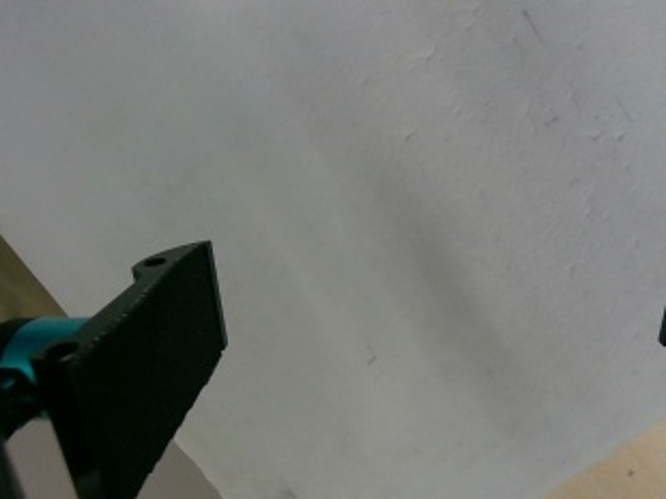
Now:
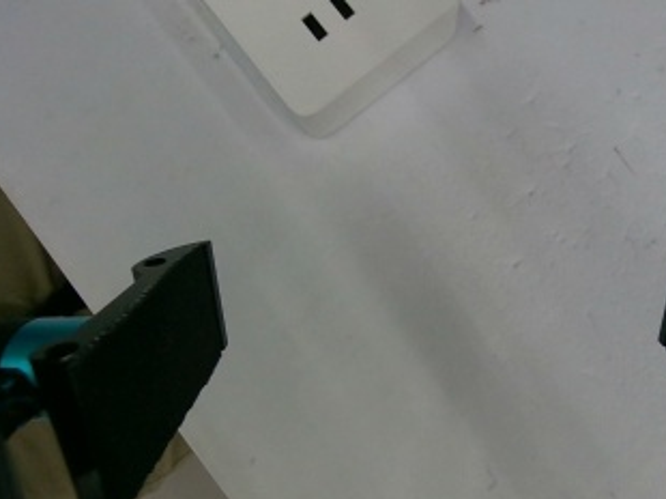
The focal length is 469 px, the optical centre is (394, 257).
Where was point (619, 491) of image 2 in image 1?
[495, 369]
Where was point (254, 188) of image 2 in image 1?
[120, 37]
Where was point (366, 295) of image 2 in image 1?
[246, 164]
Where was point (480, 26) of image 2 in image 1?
out of view
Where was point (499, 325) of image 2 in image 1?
[386, 202]
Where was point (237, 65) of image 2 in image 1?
out of view
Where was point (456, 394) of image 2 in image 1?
[339, 271]
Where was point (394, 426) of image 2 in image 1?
[275, 301]
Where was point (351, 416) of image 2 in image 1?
[231, 289]
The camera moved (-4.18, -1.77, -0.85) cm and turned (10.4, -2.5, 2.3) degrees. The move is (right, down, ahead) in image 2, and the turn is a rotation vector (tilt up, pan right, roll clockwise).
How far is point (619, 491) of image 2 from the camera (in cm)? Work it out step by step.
Same point in image 1: (495, 369)
Lens distortion: small
With the camera's turn undone = (495, 369) rotated by (-10.4, 2.5, -2.3) degrees = (530, 461)
Shift in x = 530 - 619 = -89 px
Pixels from centre = 530 - 394 = 136 px
Depth = (focal length * move right - pixels from centre * move ahead) / shift = (469 * (-4.18) - 136 * (-0.85)) / (-89) = (-1960.42 - (-115.6)) / (-89) = -1844.82 / (-89) = 20.7 cm
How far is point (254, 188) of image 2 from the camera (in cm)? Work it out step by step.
Same point in image 1: (120, 37)
Lens distortion: small
With the camera's turn undone = (120, 37) rotated by (-10.4, 2.5, -2.3) degrees = (156, 147)
Shift in x = 156 - 254 = -98 px
Pixels from centre = 156 - 394 = -238 px
Depth = (focal length * move right - pixels from centre * move ahead) / shift = (469 * (-4.18) - (-238) * (-0.85)) / (-98) = (-1960.42 - 202.3) / (-98) = -2162.72 / (-98) = 22.1 cm
